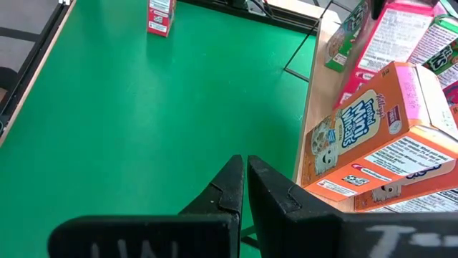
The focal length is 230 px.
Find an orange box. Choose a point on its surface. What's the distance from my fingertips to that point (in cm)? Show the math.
Where the fingertips would meet: pixel (249, 167), depth ≈ 10.9 cm
Orange box: pixel (385, 137), depth ≈ 15.7 cm
Forward = object depth − fingertip depth = 15.7 − 10.9 = 4.8 cm
Right of the fingertips ≈ 9.7 cm
Down from the fingertips ≈ -1.2 cm
Distance = √(forward² + right² + down²) = √(4.8² + 9.7² + (-1.2)²) = 10.9 cm
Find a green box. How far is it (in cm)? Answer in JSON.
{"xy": [339, 45], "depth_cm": 33.9}
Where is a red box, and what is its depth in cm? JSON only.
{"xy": [162, 11], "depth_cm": 44.8}
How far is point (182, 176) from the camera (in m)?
0.36
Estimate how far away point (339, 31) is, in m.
0.37
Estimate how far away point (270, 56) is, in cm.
57.9
